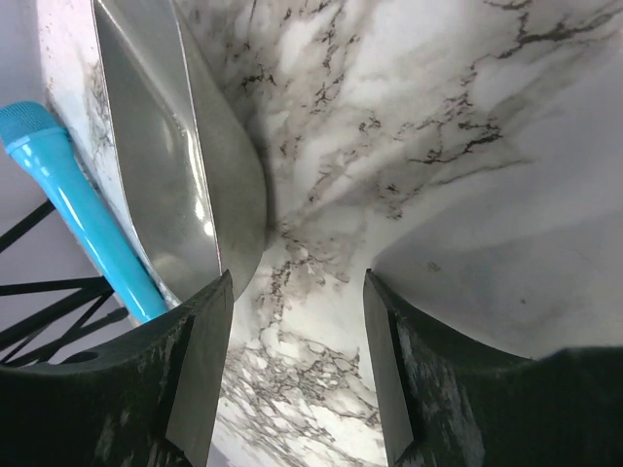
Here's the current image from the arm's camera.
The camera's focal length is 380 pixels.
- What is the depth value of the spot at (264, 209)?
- Around 17.0 cm.
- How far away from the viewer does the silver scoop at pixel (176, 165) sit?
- Around 18.5 cm.
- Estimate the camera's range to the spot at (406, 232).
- Around 12.7 cm.
